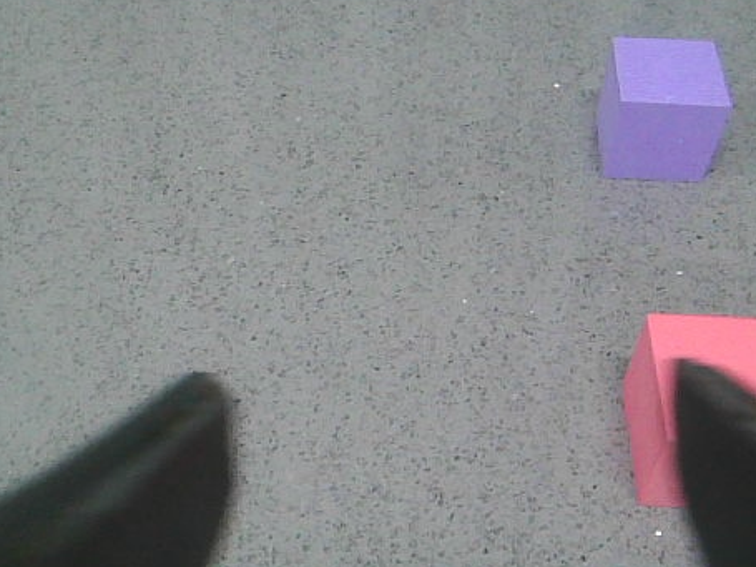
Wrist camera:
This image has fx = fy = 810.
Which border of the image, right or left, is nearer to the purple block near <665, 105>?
Right
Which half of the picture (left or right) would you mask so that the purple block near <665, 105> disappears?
Right
